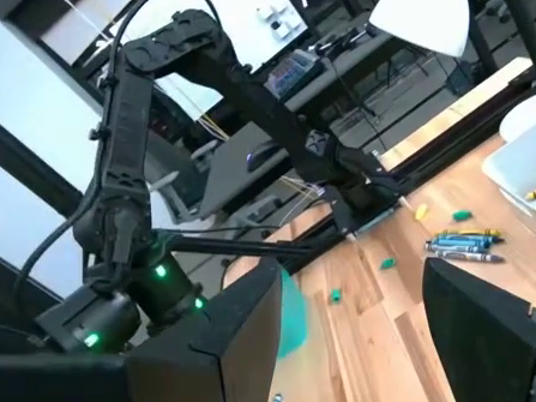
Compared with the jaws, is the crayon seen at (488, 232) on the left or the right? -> Right
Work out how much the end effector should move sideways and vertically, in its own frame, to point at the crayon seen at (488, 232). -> Right 198 mm / down 145 mm
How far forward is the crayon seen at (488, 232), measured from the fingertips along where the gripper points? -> 350 mm
